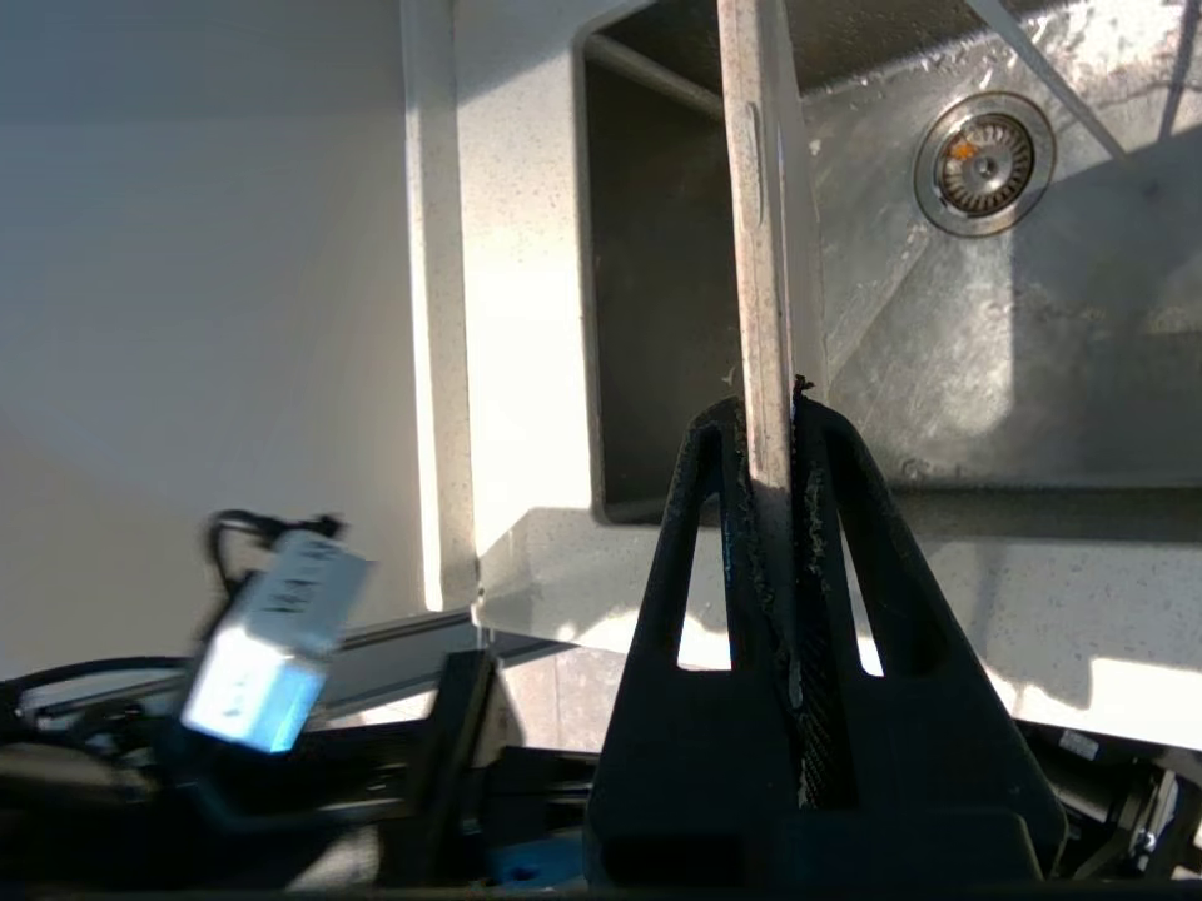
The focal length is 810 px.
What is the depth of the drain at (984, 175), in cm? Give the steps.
Actual size ≈ 11.3 cm
Opposite edges: (984, 95), (984, 234)
Size in pixels = 234 - 95 = 139 px
Distance = focal length × actual size / size in pixels = 810 × 11.3 / 139 = 65.8 cm
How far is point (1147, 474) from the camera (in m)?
0.580
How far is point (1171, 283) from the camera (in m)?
0.573
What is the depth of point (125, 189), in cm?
58.4
